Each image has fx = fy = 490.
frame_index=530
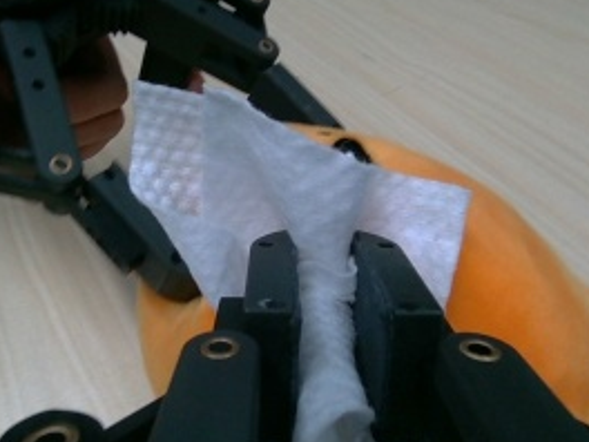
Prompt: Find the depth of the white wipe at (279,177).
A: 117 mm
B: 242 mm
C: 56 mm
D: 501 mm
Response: A: 117 mm

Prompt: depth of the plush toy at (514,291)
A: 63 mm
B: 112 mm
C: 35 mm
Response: B: 112 mm

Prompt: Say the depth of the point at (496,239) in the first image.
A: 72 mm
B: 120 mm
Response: B: 120 mm

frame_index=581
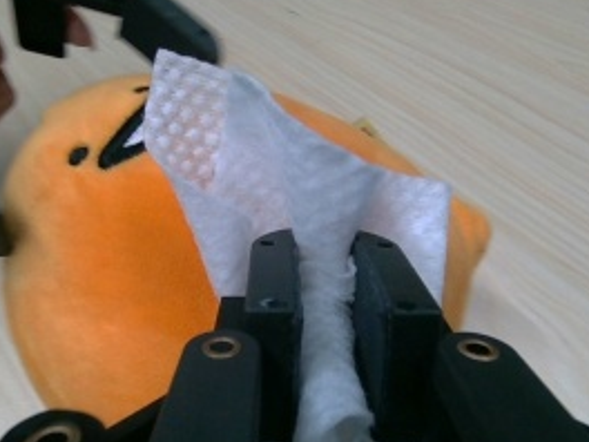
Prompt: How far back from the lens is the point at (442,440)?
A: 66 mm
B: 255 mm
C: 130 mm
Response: A: 66 mm

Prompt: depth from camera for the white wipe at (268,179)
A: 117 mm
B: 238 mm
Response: A: 117 mm

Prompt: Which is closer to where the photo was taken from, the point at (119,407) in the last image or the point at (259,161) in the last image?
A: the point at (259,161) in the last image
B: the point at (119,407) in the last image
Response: B: the point at (119,407) in the last image

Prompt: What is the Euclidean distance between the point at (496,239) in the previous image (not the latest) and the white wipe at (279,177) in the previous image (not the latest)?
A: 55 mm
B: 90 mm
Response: A: 55 mm

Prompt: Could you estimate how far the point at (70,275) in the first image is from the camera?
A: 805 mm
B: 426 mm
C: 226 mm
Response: C: 226 mm

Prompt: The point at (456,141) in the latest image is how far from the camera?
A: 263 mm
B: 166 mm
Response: A: 263 mm

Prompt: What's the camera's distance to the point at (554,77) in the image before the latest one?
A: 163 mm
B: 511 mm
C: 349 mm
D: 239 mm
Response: C: 349 mm

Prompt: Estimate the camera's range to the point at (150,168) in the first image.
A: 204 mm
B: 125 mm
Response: B: 125 mm

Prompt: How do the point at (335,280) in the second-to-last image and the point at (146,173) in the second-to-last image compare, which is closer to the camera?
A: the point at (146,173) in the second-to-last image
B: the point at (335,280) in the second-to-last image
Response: B: the point at (335,280) in the second-to-last image

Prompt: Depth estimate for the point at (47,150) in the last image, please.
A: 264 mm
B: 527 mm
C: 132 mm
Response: C: 132 mm

